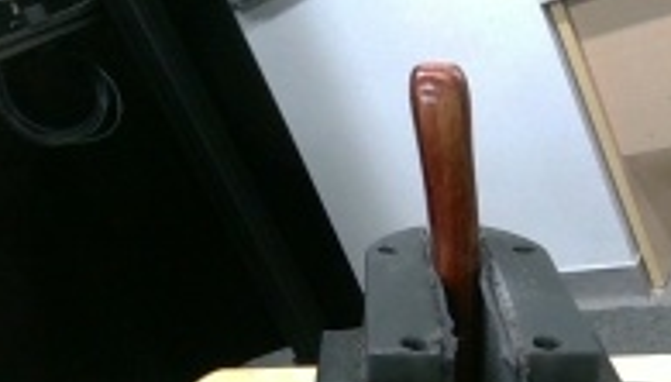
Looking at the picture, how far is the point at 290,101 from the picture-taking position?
189.1 cm

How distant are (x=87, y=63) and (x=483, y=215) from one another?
0.933 m

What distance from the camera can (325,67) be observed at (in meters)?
1.790

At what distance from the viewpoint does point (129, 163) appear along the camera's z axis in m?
1.684

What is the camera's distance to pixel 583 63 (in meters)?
1.456

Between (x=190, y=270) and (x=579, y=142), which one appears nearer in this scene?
(x=579, y=142)

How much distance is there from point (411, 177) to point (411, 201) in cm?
6.6

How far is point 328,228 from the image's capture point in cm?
164.8

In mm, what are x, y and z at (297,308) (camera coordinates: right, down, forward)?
(-84, 272, 1727)

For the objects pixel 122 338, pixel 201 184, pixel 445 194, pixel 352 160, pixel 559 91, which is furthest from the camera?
pixel 352 160

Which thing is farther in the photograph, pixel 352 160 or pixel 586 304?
pixel 352 160

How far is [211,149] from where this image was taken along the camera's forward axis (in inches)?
64.83

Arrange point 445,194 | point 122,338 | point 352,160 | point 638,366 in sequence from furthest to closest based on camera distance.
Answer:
point 352,160 > point 122,338 > point 638,366 > point 445,194

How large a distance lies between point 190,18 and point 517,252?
1560 millimetres

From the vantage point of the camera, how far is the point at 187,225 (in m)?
1.754

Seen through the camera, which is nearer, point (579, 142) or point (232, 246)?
point (579, 142)

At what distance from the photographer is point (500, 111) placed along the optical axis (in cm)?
159.1

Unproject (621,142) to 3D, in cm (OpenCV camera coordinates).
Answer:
(58.2, -9.8, 149.3)

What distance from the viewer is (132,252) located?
5.436 ft

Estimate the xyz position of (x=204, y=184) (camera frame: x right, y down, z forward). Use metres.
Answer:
(-0.289, -0.013, 1.710)

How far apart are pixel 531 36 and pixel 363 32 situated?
39.0 centimetres

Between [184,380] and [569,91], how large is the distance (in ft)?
3.462

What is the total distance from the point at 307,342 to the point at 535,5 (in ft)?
2.933
